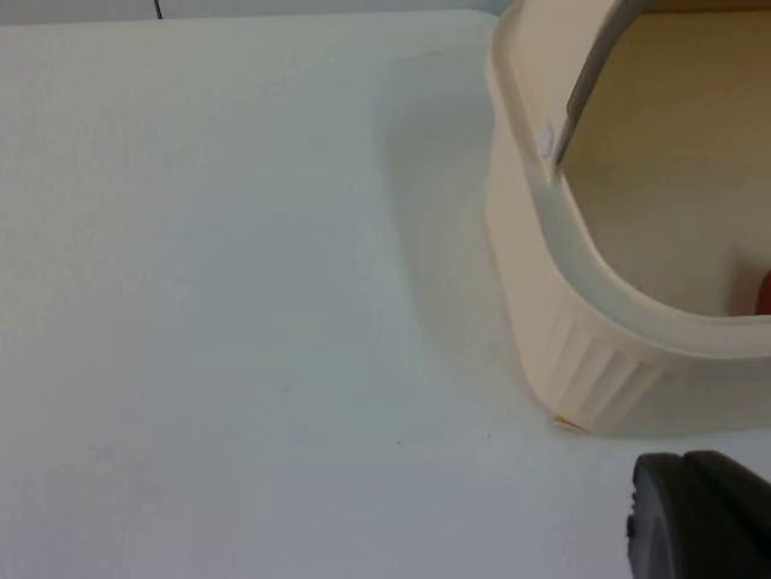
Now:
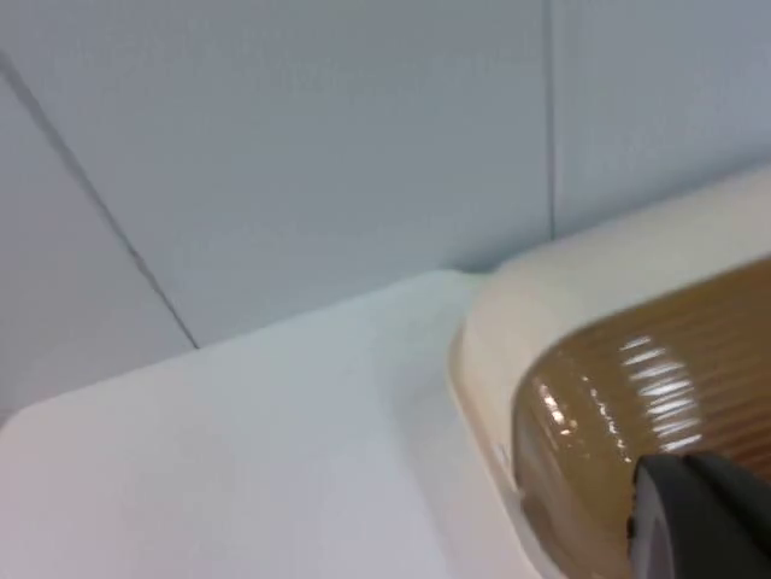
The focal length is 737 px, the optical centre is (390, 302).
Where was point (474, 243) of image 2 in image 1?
out of view
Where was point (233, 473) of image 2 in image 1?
[175, 158]
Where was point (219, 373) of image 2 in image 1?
[180, 51]
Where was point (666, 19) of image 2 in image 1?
out of view
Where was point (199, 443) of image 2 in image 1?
[139, 118]
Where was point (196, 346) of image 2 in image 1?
[158, 13]
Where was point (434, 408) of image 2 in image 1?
[435, 146]
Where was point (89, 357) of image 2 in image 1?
out of view
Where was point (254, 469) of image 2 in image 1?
[203, 161]
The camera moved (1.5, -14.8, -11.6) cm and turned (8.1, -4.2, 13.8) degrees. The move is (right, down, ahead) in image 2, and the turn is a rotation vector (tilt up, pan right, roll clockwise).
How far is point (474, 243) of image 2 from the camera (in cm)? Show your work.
In image 1: out of view, so can't triangulate
Depth by eye ≈ 77.6 cm
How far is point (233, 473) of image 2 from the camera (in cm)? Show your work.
In image 1: (175, 158)
Lens distortion: small
With the camera's turn undone = (175, 158) rotated by (-8.1, 4.2, -13.8) degrees = (220, 312)
Disparity in y = 312 - 473 = -161 px
Pixels from centre = 312 - 302 = 10 px
Depth = (focal length · move down - pixels from centre · move ahead) / disparity = (737 · (-14.8) - 10 · (-11.6)) / (-161) = (-10907.6 - (-116)) / (-161) = -10791.6 / (-161) = 67.0 cm
